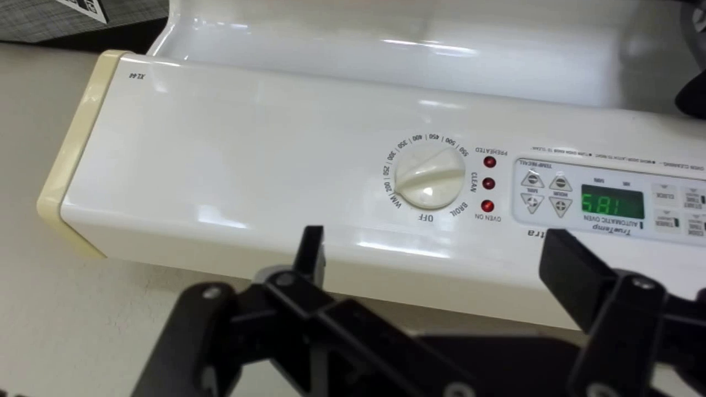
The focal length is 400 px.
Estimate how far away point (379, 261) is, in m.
0.296
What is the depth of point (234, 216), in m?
0.306
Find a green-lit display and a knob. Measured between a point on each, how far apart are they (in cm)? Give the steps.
Green-lit display: at (604, 200), depth ≈ 30.0 cm
Knob: at (430, 172), depth ≈ 30.4 cm
Gap in the image plane ≈ 12.9 cm
Depth gap = 30.4 - 30.0 = 0.4 cm
Total distance = √(gap in the image plane² + depth gap²) = √(12.9² + 0.4²) = 12.9 cm
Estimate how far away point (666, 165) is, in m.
0.306
